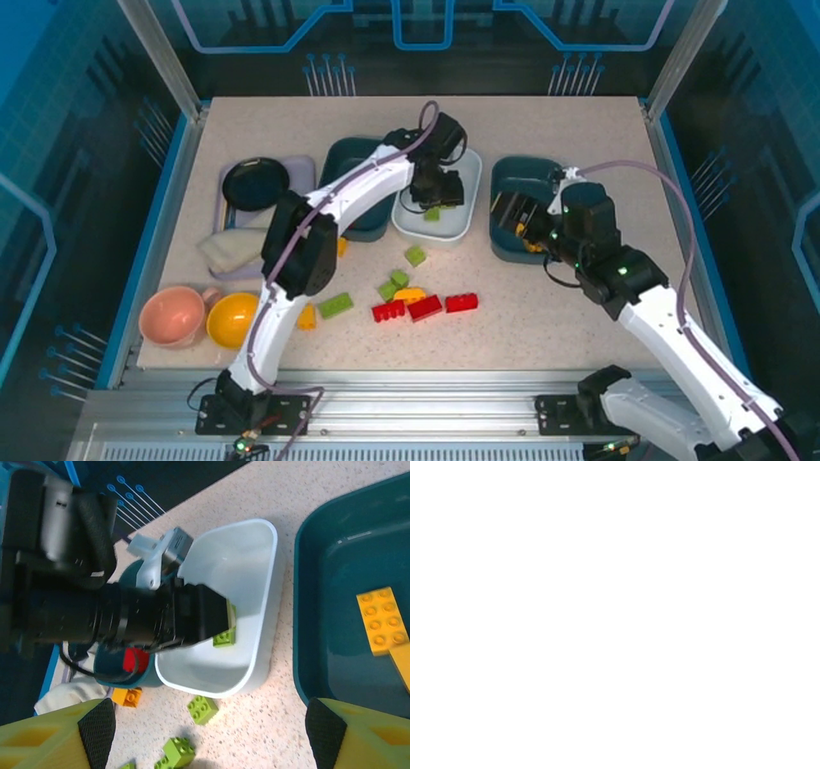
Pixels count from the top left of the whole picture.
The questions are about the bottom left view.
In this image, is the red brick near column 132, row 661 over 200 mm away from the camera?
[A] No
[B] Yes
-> [B]
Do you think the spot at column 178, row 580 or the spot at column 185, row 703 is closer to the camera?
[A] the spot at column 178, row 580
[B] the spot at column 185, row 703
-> [A]
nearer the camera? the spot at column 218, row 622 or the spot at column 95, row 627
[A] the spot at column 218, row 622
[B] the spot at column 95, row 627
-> [B]
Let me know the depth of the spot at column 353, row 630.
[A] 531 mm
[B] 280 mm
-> [B]
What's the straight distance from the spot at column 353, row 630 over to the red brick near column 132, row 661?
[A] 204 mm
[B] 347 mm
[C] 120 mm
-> [B]
